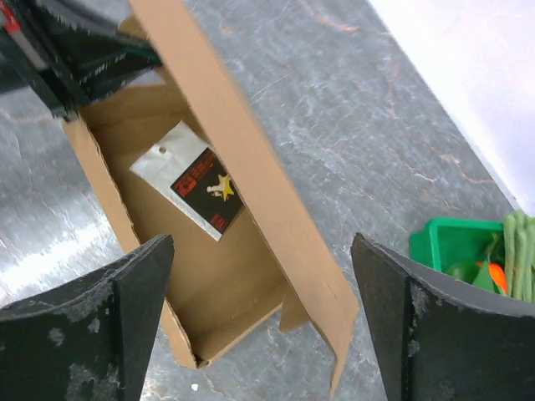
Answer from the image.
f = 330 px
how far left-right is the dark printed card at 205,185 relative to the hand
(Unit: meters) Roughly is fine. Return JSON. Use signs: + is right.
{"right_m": -0.07}

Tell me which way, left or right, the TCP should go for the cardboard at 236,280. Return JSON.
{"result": "left"}

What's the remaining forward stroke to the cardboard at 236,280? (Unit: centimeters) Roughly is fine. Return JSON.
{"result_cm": 9}

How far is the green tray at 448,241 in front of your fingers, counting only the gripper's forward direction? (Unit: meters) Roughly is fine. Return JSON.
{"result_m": 0.18}

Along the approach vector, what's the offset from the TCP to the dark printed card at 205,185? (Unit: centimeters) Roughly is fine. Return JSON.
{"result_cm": 18}

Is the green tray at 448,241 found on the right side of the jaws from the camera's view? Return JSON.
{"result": true}

